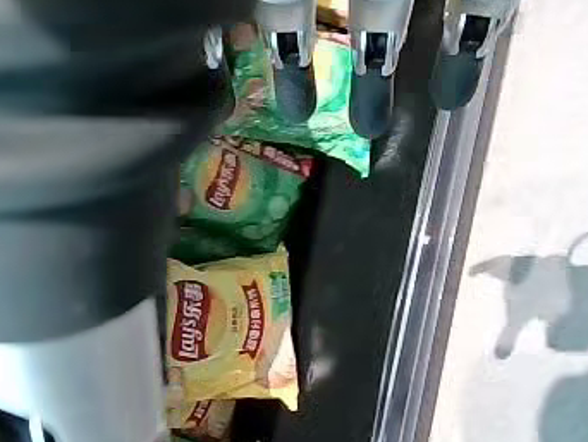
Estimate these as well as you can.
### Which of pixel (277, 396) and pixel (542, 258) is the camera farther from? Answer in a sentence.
I'd go with pixel (542, 258).

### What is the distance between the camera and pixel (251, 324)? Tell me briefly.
Maybe 494 mm.

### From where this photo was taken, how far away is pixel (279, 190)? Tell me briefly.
Somewhere near 529 mm.

